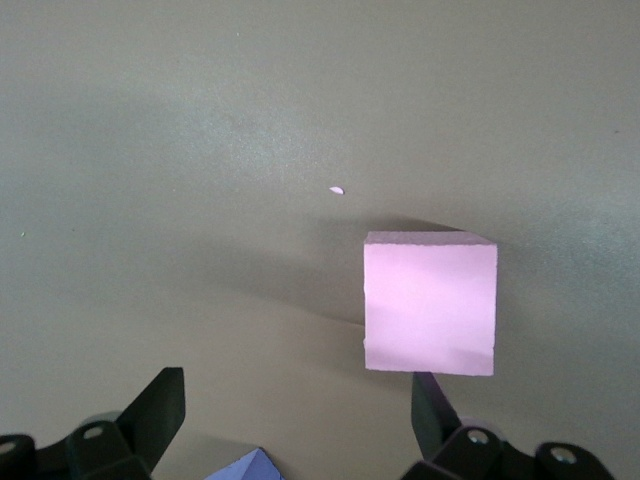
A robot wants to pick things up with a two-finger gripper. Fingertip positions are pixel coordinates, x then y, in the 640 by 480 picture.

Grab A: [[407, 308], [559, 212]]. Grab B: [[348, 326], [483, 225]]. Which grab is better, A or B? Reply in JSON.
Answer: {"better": "B", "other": "finger_hits_object"}

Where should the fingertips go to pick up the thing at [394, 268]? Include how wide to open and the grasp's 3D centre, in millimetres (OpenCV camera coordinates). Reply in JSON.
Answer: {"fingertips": [[348, 290], [501, 295]], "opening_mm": 80, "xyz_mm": [53, 26, 208]}

